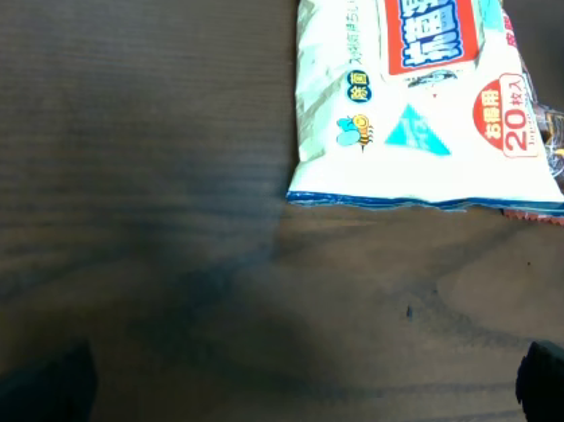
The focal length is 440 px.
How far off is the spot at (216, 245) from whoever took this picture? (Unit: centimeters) 18.2cm
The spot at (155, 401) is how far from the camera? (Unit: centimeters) 15.5cm
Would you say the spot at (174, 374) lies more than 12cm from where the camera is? yes
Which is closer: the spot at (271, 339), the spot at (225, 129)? the spot at (271, 339)
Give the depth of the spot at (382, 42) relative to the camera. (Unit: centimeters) 21.3cm
